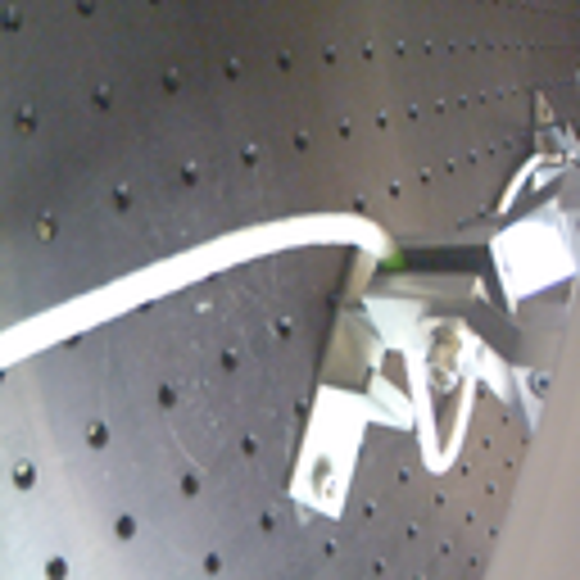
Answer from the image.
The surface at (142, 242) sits fourteen centimetres from the camera.
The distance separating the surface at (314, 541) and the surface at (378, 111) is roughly fourteen centimetres.
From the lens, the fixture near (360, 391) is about sixteen centimetres away.
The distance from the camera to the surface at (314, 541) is eighteen centimetres.
